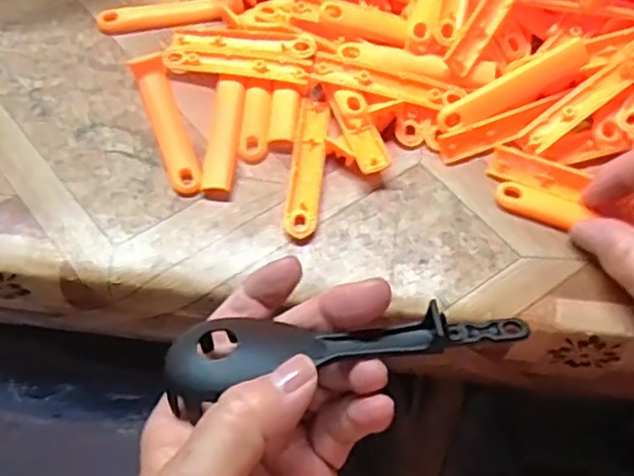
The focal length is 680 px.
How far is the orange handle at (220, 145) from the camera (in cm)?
32.4
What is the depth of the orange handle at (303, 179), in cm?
31.8
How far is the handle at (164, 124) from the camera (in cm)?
32.6
